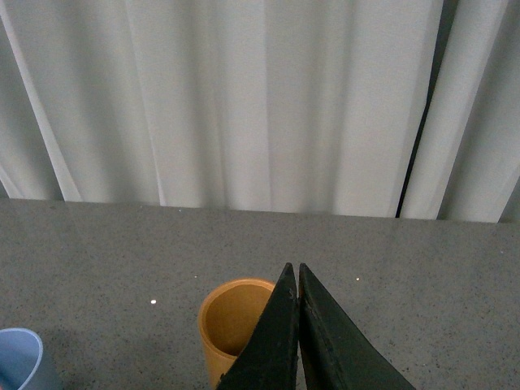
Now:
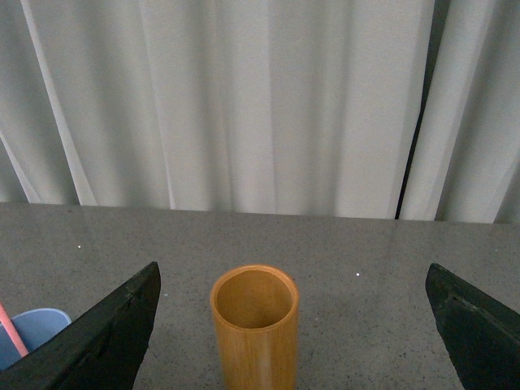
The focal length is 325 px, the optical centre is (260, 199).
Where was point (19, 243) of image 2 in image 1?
out of view
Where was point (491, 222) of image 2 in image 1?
[495, 221]
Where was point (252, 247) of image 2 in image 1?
[246, 248]
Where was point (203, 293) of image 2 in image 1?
[193, 300]
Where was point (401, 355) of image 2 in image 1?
[404, 369]
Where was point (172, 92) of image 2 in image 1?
[160, 81]
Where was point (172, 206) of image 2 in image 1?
[162, 203]
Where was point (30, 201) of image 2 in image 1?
[10, 197]
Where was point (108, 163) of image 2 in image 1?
[93, 157]
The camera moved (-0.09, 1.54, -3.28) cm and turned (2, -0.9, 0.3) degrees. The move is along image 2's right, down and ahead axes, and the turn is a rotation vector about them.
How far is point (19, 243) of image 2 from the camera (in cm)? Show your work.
Same point in image 1: out of view, so can't triangulate
Depth: about 57.1 cm
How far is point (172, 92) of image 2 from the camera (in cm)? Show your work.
Same point in image 1: (160, 81)
Lens distortion: small
Without the rotation = (160, 81) rotated by (-2, 0.9, -0.3) degrees = (166, 95)
Parallax in x = 166 - 172 = -6 px, too small to triangulate
Depth: about 53.3 cm
